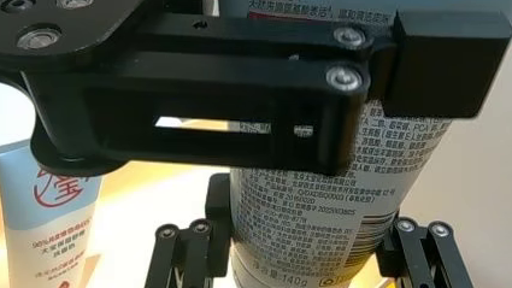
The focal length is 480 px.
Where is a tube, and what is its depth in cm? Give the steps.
Position in the image: (47, 209)
Endpoints: (6, 237), (89, 229)
Size in pixels = √((89 − 6)² + (237 − 229)²) = 83 px
Actual size ≈ 5.3 cm
Depth = focal length × actual size ÷ size in pixels = 480 × 5.3 ÷ 83 = 30.7 cm
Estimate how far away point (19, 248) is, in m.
0.31
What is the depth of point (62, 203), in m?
0.31
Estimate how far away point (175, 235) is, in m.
0.15
